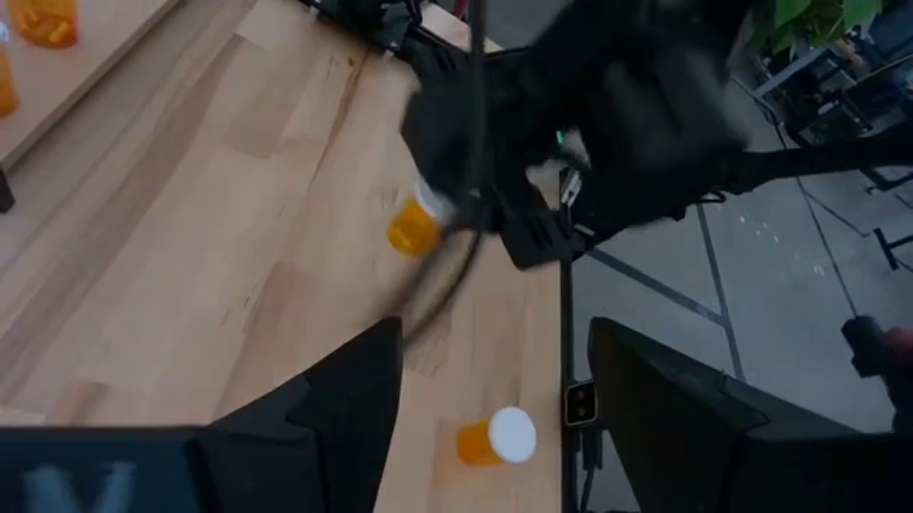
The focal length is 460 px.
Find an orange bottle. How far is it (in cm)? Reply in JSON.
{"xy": [46, 33], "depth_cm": 35.1}
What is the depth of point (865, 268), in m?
3.832
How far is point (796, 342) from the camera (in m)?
2.683
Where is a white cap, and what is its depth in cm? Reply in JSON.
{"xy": [511, 429], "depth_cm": 39.5}
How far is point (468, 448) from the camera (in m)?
0.419
